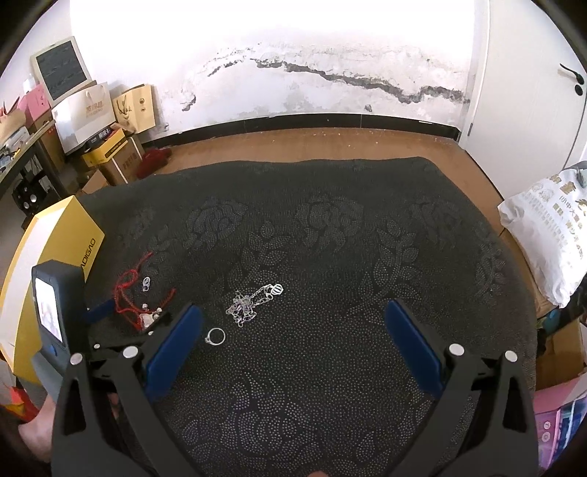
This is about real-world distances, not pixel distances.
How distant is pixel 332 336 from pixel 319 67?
4.726ft

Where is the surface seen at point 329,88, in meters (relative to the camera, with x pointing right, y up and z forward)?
(0.220, 0.958, 1.178)

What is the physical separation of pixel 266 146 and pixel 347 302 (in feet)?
4.143

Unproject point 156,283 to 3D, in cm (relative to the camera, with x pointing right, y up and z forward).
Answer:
(-17.9, -5.6, 24.7)

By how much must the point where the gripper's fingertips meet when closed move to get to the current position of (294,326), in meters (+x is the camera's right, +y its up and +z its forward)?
(-0.002, -0.048, 0.081)

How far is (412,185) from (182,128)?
164.3 cm

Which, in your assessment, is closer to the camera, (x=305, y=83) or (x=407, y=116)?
(x=305, y=83)

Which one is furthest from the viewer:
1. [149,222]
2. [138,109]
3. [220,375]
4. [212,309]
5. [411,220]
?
[138,109]

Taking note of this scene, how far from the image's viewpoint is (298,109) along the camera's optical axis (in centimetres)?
130.3

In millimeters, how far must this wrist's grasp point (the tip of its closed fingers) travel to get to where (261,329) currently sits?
101

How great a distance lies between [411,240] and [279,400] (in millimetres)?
237

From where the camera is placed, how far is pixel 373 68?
1032mm

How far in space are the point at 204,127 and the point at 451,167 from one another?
1689 millimetres

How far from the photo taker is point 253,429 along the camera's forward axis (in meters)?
0.147

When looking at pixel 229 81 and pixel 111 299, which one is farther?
pixel 229 81

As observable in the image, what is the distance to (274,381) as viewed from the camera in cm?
17.7

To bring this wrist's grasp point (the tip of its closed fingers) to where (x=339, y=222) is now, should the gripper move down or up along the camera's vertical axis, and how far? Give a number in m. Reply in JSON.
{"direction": "up", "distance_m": 0.060}

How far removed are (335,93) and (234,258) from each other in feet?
4.529

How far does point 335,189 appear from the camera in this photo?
0.327 metres

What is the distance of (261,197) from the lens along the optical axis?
1.076ft

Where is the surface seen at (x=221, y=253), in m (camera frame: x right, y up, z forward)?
(-0.091, -0.016, 0.271)

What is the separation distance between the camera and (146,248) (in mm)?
285

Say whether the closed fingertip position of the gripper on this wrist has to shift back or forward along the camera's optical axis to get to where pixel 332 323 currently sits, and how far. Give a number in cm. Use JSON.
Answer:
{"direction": "forward", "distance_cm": 7.9}

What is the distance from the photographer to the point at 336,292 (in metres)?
0.228

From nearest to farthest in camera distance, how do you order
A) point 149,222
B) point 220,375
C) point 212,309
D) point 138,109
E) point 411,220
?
point 220,375 < point 212,309 < point 411,220 < point 149,222 < point 138,109

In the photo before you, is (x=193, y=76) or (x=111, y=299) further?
(x=193, y=76)

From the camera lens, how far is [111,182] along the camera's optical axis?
1067mm
